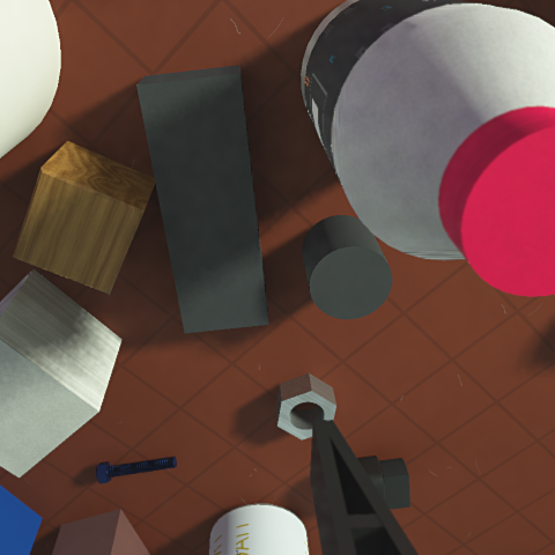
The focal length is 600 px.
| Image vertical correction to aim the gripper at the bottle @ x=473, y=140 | up |
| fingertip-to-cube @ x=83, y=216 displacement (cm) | left 2.6, up 1.6 and forward 9.8 |
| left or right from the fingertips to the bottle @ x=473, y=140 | right |
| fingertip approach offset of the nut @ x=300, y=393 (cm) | 12.1 |
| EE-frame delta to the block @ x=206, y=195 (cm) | right 1.6, up 1.8 and forward 11.4 |
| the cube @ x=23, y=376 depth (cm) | 21.9 |
